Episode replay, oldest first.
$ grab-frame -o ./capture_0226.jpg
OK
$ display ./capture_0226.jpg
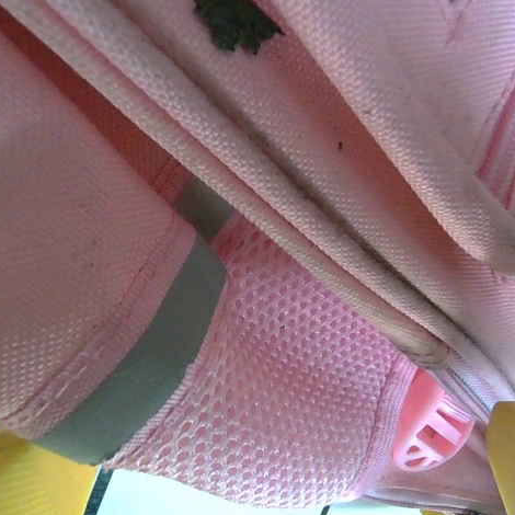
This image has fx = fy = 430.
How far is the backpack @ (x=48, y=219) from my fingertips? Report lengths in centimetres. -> 6.3 cm.
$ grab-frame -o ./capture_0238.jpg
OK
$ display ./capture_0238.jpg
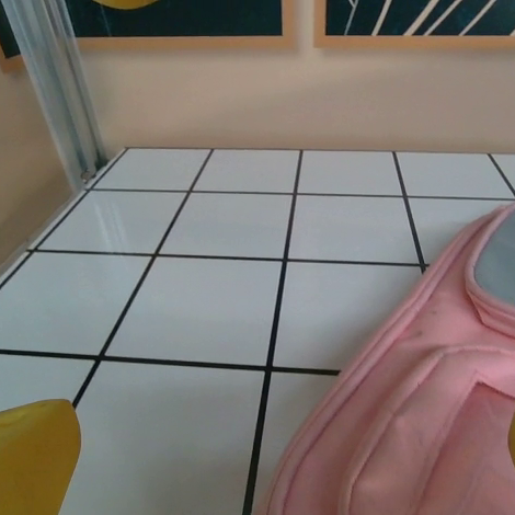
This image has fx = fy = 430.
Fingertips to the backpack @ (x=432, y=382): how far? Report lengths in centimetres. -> 8.7 cm.
